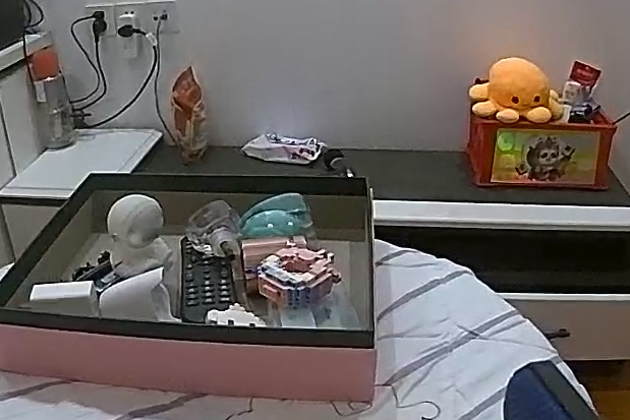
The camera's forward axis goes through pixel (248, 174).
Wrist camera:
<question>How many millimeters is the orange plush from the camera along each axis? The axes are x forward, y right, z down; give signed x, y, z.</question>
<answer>(1248, 605, -211)</answer>
